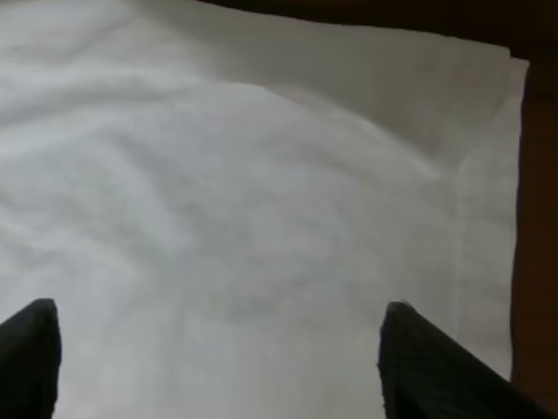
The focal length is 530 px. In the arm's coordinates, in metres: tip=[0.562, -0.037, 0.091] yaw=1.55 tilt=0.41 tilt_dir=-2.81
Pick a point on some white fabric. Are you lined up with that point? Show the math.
White fabric: at (216, 171)
Going straight down, the gripper lands at: (261, 234)
Offset right in the image ~ -0.016 m
Offset up in the image ~ 0.023 m
Image right, in the arm's axes = (cos(yaw), sin(yaw)) = (cos(1.55), sin(1.55)) = (0.021, 1.000)
Image up, in the arm's axes = (-sin(yaw), cos(yaw)) = (-1.000, 0.021)
Move = offset right * image right + offset up * image up = -0.016 * (0.021, 1.000) + 0.023 * (-1.000, 0.021) = (-0.023, -0.016) m
Target = tip + move = (0.562, -0.037) + (-0.023, -0.016) = (0.539, -0.053) m
Length of the move = sqrt((-0.023)**2 + (-0.016)**2) = 0.028 m
Lined up (within 0.02 m)? 0.028 >= 0.02, so no
